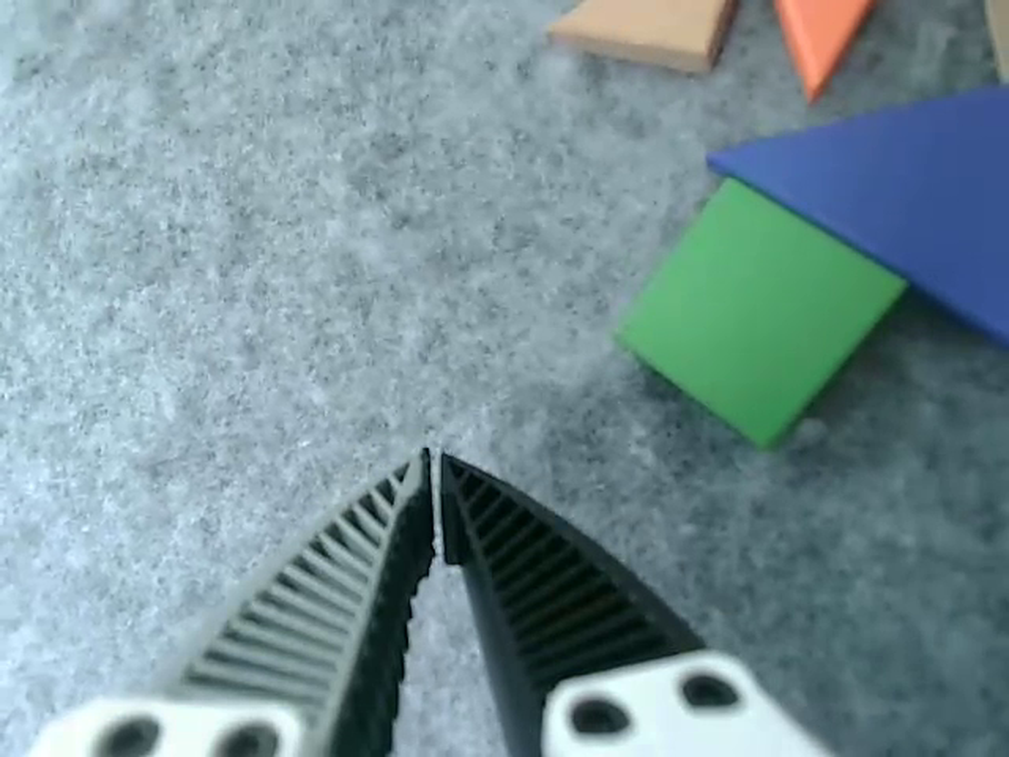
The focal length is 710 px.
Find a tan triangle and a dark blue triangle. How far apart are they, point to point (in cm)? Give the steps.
Tan triangle: pixel (647, 29), depth ≈ 13.9 cm
Dark blue triangle: pixel (899, 190), depth ≈ 11.9 cm
Offset across the image ≈ 5.3 cm
Depth offset = 13.9 - 11.9 = 2.0 cm
Straight-line distance = sqrt(offset across the image^2 + depth offset^2) = sqrt(5.3^2 + 2.0^2) = 5.7 cm
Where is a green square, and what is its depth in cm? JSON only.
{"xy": [757, 308], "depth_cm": 12.5}
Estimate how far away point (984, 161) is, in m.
0.115
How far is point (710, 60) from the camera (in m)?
0.138
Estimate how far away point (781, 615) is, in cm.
12.9
